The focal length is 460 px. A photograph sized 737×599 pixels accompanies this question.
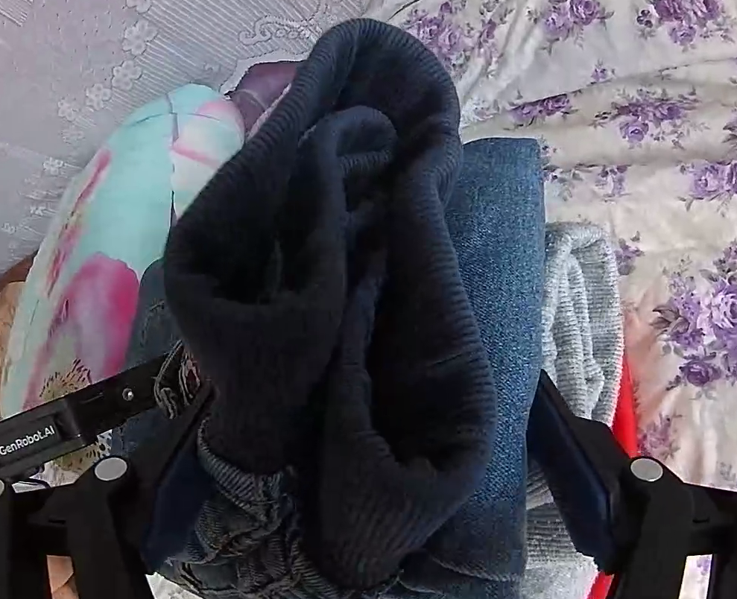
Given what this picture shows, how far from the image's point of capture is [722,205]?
175mm

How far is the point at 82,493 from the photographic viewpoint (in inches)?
2.60

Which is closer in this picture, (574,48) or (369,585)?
(369,585)

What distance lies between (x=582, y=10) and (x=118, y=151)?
1.424 ft

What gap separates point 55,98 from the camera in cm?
44.3

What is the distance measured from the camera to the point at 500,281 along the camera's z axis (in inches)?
3.80

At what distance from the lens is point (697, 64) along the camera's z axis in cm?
17.4

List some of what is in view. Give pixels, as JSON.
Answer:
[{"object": "jeans", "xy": [490, 346]}]

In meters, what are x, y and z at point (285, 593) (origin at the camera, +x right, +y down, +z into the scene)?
(-0.019, 0.067, 0.087)

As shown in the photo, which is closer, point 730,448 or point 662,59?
point 730,448

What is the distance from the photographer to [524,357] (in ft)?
0.306

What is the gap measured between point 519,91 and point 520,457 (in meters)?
0.231

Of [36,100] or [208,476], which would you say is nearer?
[208,476]

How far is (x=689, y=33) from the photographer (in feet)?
0.557

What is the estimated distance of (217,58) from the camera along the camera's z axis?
16.50 inches

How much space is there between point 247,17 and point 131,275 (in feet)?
0.873

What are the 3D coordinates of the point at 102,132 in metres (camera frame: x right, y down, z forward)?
(-0.353, -0.210, 0.502)

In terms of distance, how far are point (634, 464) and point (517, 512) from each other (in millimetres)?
27
